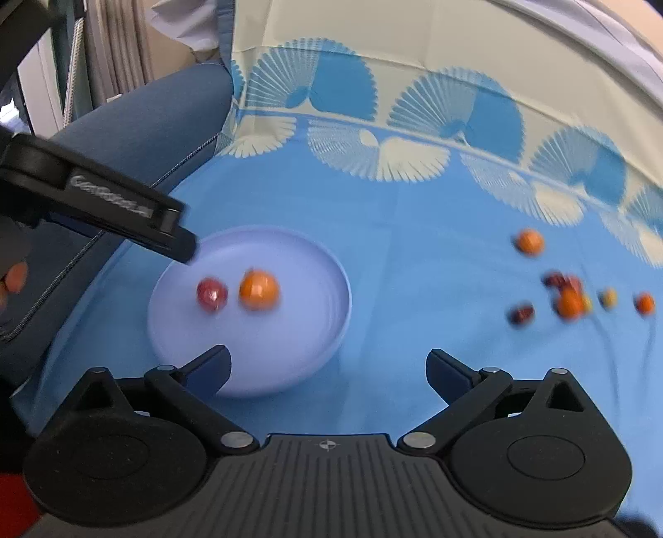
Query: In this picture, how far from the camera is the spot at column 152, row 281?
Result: 32.2cm.
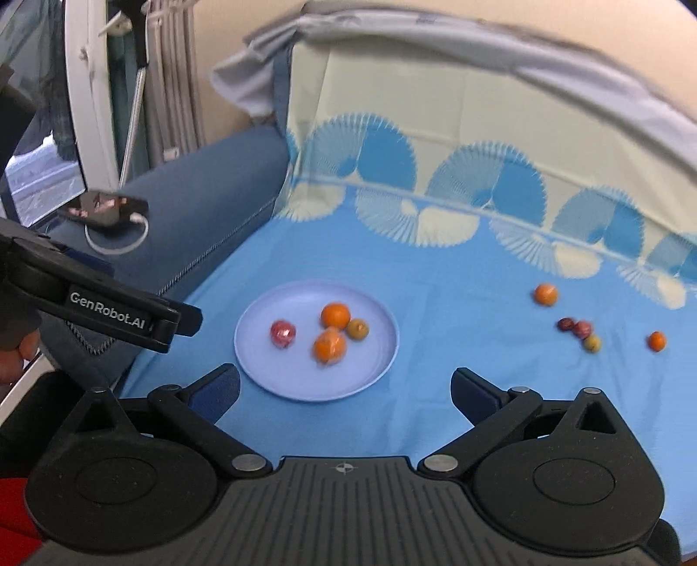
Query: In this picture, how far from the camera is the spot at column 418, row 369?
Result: 37.8cm.
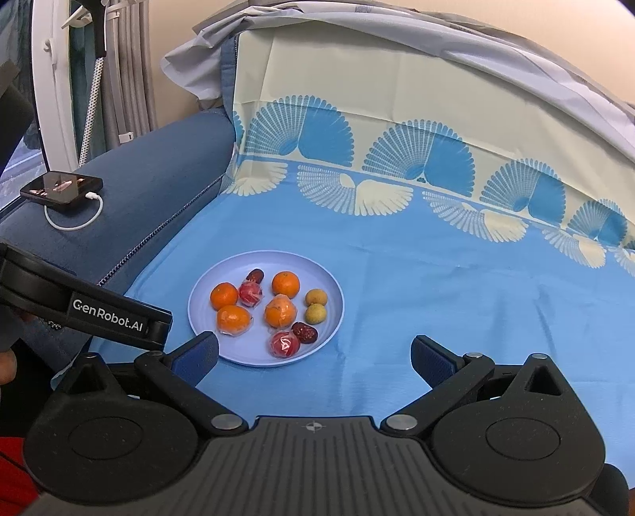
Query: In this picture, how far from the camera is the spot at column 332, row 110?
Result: 62.7cm.
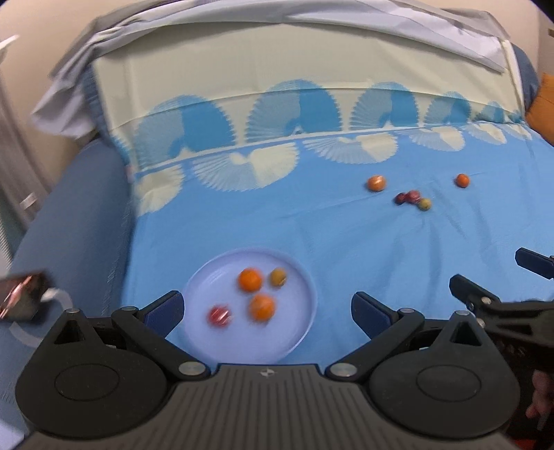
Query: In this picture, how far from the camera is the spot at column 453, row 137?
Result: 65.6cm.
